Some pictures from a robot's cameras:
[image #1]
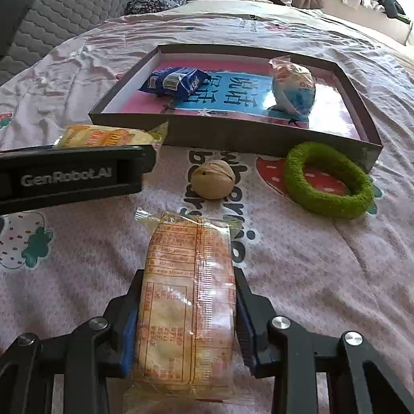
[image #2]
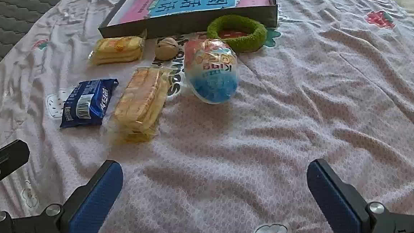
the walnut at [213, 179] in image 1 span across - 3.5 centimeters
